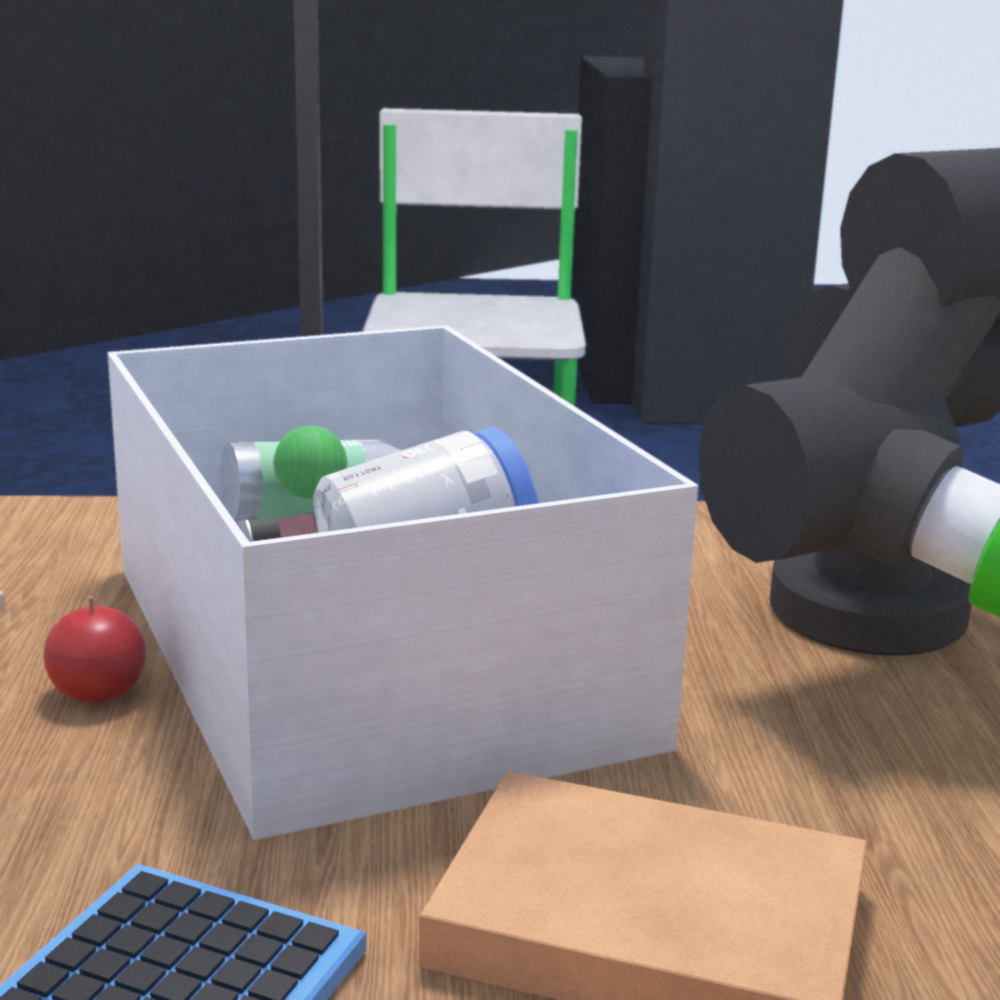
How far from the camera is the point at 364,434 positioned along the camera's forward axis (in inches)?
45.13

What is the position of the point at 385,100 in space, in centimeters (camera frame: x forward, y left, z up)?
(502.5, 39.1, 136.6)

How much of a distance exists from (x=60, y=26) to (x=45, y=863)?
383.5 centimetres

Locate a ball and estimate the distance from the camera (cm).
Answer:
(307,459), 90.2 cm

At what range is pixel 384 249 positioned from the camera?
3159 mm

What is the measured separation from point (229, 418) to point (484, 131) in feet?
6.93

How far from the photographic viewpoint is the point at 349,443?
97.5cm

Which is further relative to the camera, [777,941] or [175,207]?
[175,207]

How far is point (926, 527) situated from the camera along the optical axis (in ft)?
2.79

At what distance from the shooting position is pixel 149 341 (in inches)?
178.36

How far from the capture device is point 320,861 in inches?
30.27

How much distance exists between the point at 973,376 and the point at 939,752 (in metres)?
0.25

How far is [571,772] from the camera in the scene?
0.86 metres

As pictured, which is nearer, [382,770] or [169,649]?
[382,770]

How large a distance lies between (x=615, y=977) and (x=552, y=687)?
0.673 feet

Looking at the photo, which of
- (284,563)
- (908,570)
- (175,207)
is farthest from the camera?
(175,207)

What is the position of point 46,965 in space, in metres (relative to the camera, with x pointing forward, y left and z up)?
(0.660, 0.204, -0.209)

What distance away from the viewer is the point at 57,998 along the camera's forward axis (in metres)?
0.64
